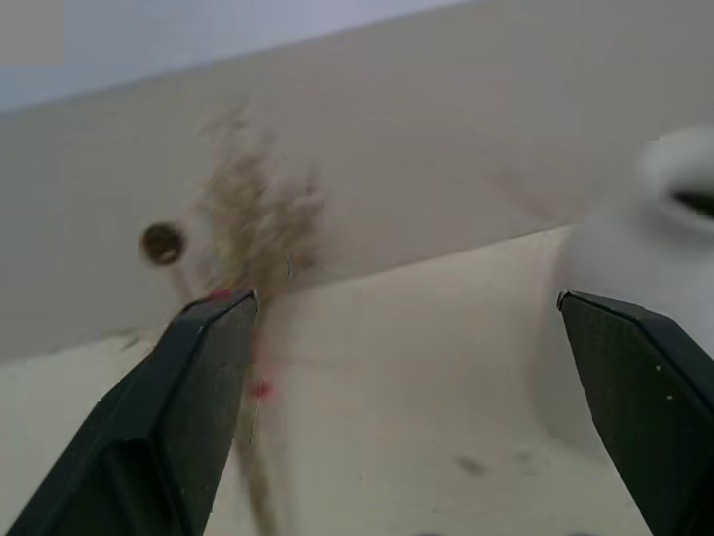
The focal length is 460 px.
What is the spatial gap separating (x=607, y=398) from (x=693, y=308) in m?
0.080

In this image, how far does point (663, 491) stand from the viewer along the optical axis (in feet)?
0.227

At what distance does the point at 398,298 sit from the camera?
292 millimetres

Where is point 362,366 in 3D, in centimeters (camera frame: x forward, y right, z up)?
(26.4, 0.3, -5.7)

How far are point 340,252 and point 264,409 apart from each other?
121 millimetres

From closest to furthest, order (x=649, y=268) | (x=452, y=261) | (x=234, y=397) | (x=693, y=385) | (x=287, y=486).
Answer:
(x=693, y=385), (x=234, y=397), (x=649, y=268), (x=287, y=486), (x=452, y=261)

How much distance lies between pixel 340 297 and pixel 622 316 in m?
0.227

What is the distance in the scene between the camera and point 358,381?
258mm

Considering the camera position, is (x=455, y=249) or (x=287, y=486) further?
(x=455, y=249)

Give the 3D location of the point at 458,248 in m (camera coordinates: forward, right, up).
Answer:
(0.310, 0.069, 0.013)

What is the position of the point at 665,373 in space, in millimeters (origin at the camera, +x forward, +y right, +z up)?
(69, 47, -16)

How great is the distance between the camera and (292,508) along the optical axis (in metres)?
0.221

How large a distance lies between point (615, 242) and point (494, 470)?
0.120m

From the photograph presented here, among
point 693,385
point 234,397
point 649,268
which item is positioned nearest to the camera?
point 693,385

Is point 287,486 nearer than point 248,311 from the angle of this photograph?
No

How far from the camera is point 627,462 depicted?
0.258ft

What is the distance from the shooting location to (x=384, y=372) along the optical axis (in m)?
0.259

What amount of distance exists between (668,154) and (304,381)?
0.204m

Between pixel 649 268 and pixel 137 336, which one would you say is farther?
pixel 137 336

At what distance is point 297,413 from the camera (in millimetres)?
252

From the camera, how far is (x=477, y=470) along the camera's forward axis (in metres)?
0.217

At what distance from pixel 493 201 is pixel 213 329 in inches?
11.32

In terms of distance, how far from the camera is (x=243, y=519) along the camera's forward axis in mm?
222
